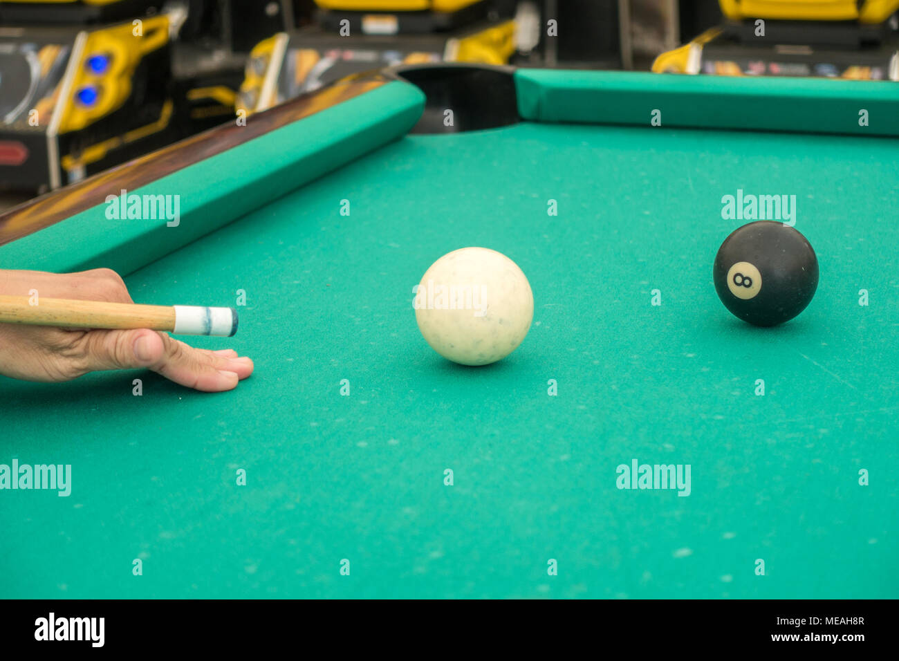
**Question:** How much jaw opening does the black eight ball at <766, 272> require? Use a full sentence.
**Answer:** The black eight ball at <766, 272> is approximately 0.056 m in width.

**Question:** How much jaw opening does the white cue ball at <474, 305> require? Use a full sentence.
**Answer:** The white cue ball at <474, 305> is approximately 0.058 m in width.

